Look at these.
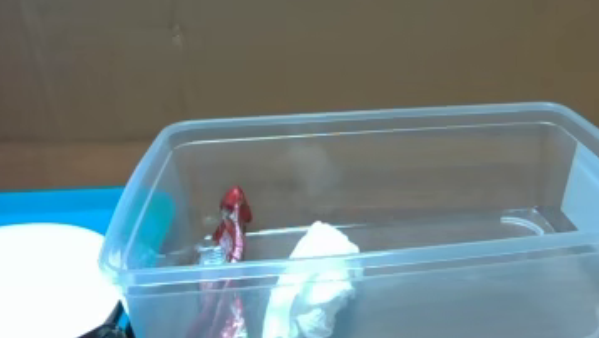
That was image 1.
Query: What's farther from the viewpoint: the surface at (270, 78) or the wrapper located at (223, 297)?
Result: surface at (270, 78)
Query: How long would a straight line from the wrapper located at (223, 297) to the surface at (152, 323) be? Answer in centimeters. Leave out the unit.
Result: 4
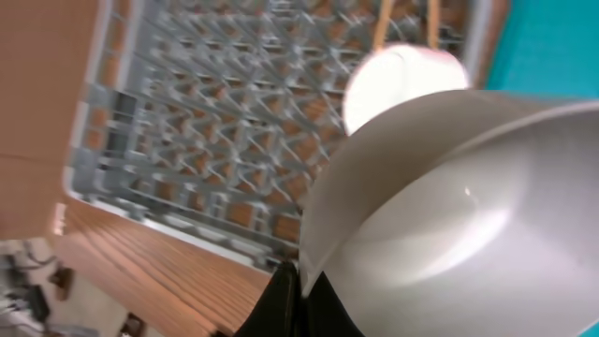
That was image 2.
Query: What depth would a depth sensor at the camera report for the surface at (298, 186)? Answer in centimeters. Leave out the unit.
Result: 40
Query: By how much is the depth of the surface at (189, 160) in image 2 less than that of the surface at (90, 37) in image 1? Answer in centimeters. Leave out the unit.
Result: 16
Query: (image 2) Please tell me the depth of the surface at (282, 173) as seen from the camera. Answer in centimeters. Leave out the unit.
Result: 40
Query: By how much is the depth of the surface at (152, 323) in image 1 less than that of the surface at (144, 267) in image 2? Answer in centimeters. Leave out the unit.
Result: 21
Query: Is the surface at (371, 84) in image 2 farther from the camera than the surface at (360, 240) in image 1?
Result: No
